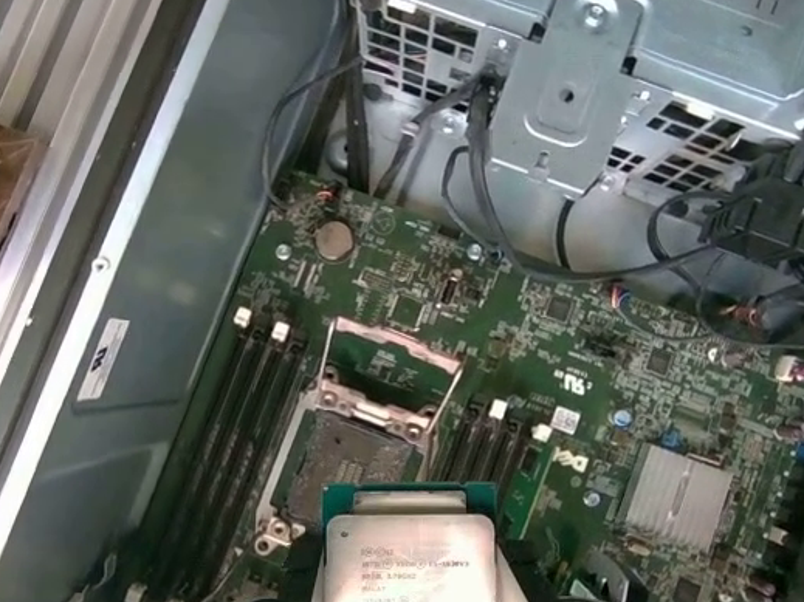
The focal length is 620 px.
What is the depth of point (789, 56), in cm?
24.4
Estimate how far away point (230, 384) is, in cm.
32.0
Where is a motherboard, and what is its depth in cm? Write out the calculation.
Position in the image: (384, 352)
Endpoints: (208, 382), (780, 504)
Span in pixels = sqrt((780 - 208)**2 + (504 - 382)**2) = 585 px
Real span ~ 30.2 cm
Depth = focal length * real span / span in pixels = 620 * 30.2 / 585 = 32.0 cm
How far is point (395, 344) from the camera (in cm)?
32.2
